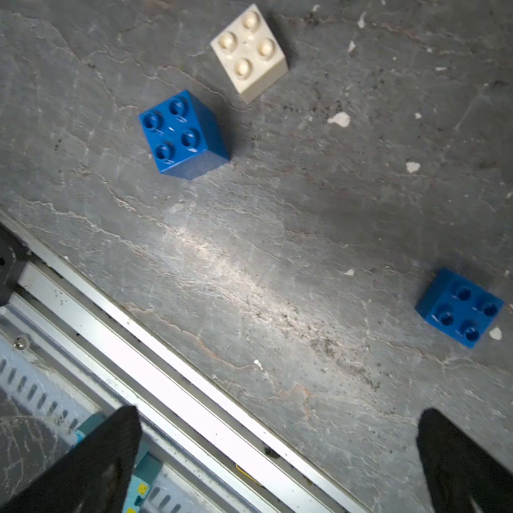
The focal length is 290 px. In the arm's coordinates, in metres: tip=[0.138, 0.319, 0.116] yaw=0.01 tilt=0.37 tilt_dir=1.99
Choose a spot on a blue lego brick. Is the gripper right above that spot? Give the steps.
Blue lego brick: pixel (187, 146)
Where the gripper would land: (307, 316)
Error right in the image: about -0.061 m
Error up in the image: about 0.097 m
Image right, in the arm's axes = (cos(yaw), sin(yaw)) = (cos(0.01), sin(0.01)) = (1.000, 0.010)
Image up, in the arm's axes = (-sin(yaw), cos(yaw)) = (-0.010, 1.000)
Move = error right * image right + error up * image up = -0.061 * (1.000, 0.010) + 0.097 * (-0.010, 1.000) = (-0.062, 0.096) m
Target = tip + move = (0.138, 0.319) + (-0.062, 0.096) = (0.076, 0.415) m
Distance to move = sqrt((-0.062)^2 + 0.096^2) = 0.114 m
Lined up (within 0.02 m)? 0.114 >= 0.02, so no
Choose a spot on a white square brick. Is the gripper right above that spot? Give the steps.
White square brick: pixel (247, 48)
Where the gripper would land: (307, 316)
Error right in the image: about -0.036 m
Error up in the image: about 0.149 m
Image right, in the arm's axes = (cos(yaw), sin(yaw)) = (cos(0.01), sin(0.01)) = (1.000, 0.010)
Image up, in the arm's axes = (-sin(yaw), cos(yaw)) = (-0.010, 1.000)
Move = error right * image right + error up * image up = -0.036 * (1.000, 0.010) + 0.149 * (-0.010, 1.000) = (-0.037, 0.149) m
Target = tip + move = (0.138, 0.319) + (-0.037, 0.149) = (0.101, 0.468) m
Distance to move = sqrt((-0.037)^2 + 0.149^2) = 0.154 m
Lined up (within 0.02 m)? 0.154 >= 0.02, so no
